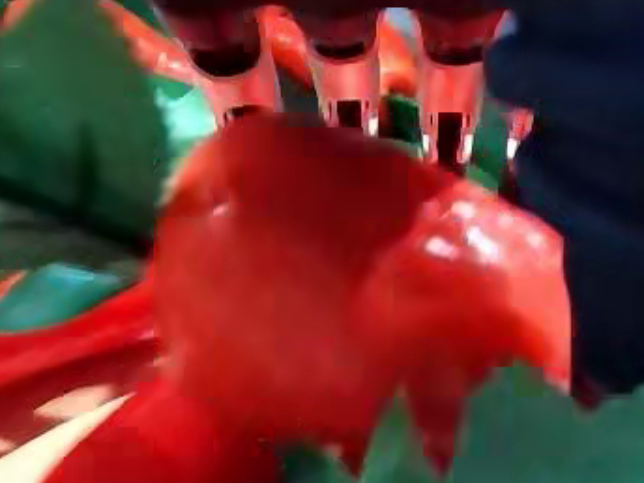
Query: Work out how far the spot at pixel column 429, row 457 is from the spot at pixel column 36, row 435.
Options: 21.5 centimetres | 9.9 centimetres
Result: 9.9 centimetres
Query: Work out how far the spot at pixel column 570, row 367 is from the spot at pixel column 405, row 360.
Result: 2.5 centimetres
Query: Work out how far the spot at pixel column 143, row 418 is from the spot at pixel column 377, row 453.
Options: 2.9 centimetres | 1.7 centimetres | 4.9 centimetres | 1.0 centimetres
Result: 4.9 centimetres
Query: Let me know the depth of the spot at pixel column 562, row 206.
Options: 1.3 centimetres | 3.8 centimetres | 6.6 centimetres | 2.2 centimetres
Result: 6.6 centimetres
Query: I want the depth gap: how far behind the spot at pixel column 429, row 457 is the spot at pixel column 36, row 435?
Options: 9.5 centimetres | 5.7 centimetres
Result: 5.7 centimetres
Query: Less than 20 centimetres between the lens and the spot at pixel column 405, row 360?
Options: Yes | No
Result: Yes
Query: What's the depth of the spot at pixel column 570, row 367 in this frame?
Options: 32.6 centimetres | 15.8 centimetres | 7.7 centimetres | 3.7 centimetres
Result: 7.7 centimetres
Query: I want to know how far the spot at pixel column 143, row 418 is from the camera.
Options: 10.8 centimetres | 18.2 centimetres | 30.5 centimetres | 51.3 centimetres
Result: 10.8 centimetres
